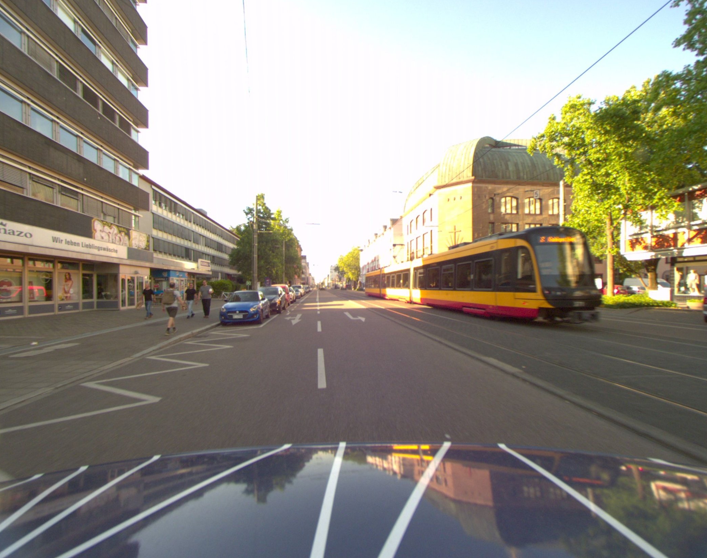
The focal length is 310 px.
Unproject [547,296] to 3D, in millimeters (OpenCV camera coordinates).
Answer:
(5782, 537, 9479)

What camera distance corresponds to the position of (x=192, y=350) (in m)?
8.48

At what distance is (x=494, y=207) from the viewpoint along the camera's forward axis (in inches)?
1751

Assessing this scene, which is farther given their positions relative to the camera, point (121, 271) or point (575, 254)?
point (121, 271)

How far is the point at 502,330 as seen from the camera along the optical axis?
1074 cm

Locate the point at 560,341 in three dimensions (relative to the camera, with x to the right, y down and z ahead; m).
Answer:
(5.60, 1.72, 8.55)

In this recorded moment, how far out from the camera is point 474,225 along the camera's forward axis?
143ft

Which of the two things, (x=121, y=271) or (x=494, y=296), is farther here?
(x=121, y=271)

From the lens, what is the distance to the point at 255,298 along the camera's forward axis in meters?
14.8

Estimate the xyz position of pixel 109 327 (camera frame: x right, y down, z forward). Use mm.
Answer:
(-9945, 1964, 12179)

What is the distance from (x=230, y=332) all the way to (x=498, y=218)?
139 feet

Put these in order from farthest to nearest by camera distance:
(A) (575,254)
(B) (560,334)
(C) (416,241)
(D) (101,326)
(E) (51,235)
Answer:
1. (C) (416,241)
2. (E) (51,235)
3. (D) (101,326)
4. (A) (575,254)
5. (B) (560,334)

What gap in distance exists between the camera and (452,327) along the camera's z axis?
11346 millimetres

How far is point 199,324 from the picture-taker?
1341 cm

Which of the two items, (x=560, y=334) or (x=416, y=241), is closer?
(x=560, y=334)

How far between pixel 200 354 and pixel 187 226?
5063cm

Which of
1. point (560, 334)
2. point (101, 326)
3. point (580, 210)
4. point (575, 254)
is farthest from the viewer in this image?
point (580, 210)

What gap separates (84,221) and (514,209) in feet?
156

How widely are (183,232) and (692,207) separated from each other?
192ft

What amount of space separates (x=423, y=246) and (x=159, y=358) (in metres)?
49.5

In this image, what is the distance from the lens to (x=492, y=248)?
12.1m

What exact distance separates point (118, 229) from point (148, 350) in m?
14.5

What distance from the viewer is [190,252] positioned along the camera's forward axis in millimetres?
52461
